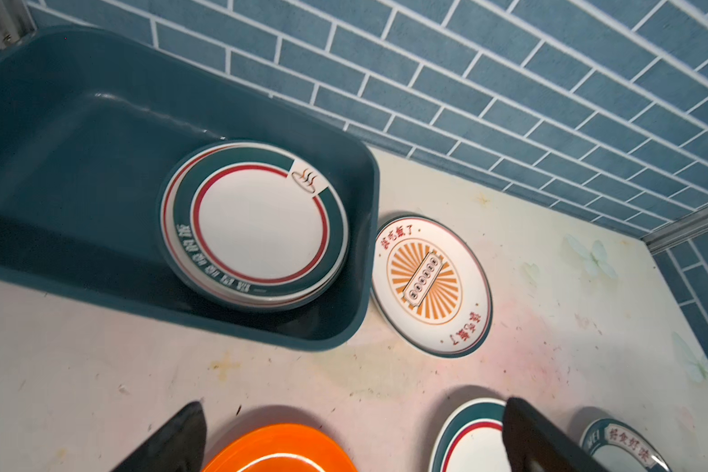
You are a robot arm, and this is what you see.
If someone accidentally deleted half the image and the part of the dark teal plastic bin at (65, 128) vanished, which half went, right or left?
=> Left
If the dark teal plastic bin at (65, 128) had to be moved to sit on the centre marker, should it go left or right?
=> Right
